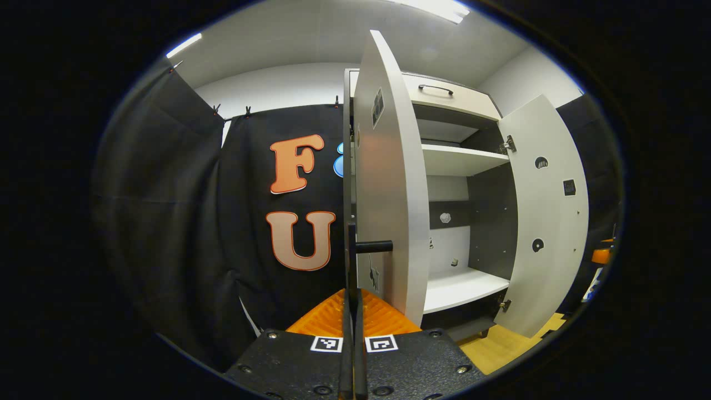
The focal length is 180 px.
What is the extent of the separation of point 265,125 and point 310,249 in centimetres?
71.5

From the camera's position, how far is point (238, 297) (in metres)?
0.654

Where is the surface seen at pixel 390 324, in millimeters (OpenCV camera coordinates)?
(21, 82, 80)

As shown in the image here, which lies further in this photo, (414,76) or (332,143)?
(332,143)

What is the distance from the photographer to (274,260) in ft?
2.284

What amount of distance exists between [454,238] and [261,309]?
98.0cm

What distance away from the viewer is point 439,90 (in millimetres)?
252

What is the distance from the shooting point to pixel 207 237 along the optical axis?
61.0cm

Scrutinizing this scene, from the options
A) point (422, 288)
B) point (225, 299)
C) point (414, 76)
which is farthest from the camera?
point (225, 299)

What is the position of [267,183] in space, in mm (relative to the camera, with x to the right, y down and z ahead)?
(-384, -96, 715)

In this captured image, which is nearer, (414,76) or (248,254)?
(414,76)

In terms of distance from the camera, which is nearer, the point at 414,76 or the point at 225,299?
the point at 414,76

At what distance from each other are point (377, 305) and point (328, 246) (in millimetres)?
643

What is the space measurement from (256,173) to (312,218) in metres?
0.350

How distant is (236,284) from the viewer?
66.2 cm

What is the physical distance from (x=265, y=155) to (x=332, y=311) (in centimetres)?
80.8

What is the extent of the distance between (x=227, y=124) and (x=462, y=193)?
46.57 inches

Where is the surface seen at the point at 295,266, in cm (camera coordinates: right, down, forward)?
(-26.0, 31.8, 70.6)

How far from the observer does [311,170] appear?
0.742 meters

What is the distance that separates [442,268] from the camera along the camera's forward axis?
501 millimetres

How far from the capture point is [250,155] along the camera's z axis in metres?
0.710

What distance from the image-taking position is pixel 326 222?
0.724 meters

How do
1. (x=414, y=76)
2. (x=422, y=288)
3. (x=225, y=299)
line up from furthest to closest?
(x=225, y=299), (x=414, y=76), (x=422, y=288)
